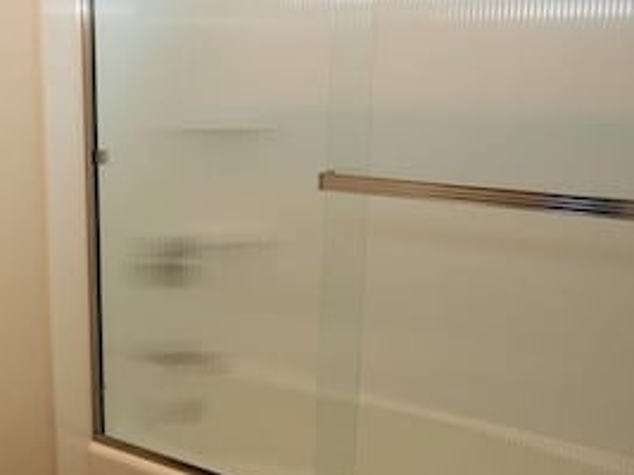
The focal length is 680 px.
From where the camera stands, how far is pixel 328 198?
178cm

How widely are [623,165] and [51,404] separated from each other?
1.46 metres

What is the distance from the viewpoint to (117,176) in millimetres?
1776

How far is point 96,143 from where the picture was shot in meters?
1.72

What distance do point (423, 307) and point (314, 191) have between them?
53 centimetres

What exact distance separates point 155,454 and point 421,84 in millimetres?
1226

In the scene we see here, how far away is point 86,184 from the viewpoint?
1.72m

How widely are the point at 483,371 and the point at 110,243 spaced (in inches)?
42.7

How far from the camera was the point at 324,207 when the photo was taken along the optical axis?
1.80 m

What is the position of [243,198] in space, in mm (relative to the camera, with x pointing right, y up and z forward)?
(-212, 110, 1869)

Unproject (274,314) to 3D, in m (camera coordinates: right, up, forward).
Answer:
(-0.13, -0.21, 1.93)

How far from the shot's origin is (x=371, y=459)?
1873 millimetres

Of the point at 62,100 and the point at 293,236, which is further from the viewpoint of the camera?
the point at 293,236

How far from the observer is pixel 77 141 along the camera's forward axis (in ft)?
5.41

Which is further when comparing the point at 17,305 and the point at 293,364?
the point at 293,364

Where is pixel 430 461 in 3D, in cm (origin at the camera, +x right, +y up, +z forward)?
(28, -59, 197)

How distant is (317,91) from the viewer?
67.1 inches

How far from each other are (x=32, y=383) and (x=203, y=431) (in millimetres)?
508

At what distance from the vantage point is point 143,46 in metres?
1.72

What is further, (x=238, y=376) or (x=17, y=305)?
(x=238, y=376)

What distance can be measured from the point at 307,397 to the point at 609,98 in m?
1.04
